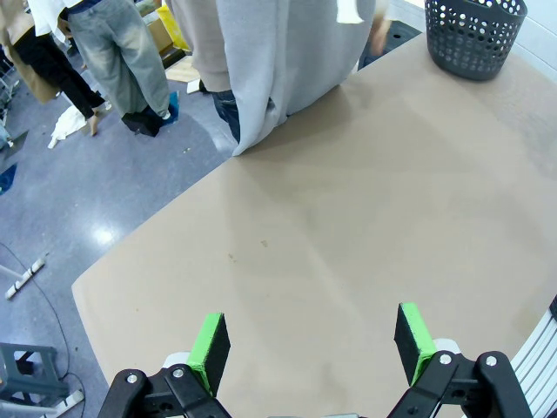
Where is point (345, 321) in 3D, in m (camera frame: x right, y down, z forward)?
(0.096, 0.154, 0.420)

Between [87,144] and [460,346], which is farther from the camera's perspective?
[87,144]

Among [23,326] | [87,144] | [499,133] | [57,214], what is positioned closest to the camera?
[499,133]

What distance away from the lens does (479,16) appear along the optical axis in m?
0.408

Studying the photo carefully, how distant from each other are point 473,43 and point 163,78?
1863 mm

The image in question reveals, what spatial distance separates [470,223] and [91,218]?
1.937m

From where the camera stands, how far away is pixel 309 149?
0.562 meters

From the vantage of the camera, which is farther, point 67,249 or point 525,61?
point 67,249

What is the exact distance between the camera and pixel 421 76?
597 millimetres

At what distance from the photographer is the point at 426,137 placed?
526mm

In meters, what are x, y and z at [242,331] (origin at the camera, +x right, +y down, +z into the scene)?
(-0.051, 0.175, 0.441)

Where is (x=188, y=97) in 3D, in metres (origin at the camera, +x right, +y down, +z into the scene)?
(-0.613, -0.794, 2.025)

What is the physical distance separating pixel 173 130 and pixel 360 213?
1709 millimetres

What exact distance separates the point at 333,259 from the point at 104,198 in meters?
1.748

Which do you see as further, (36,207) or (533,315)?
(36,207)

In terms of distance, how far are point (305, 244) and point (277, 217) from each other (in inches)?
2.62

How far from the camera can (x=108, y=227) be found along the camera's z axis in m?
1.658

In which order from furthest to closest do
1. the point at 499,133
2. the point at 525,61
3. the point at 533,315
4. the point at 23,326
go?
1. the point at 23,326
2. the point at 525,61
3. the point at 499,133
4. the point at 533,315

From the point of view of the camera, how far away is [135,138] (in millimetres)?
1948

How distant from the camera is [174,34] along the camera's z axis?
229.7cm

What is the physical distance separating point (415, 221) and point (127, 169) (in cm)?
182.5

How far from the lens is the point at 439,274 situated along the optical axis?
1.372 ft

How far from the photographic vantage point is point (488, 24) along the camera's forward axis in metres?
0.413
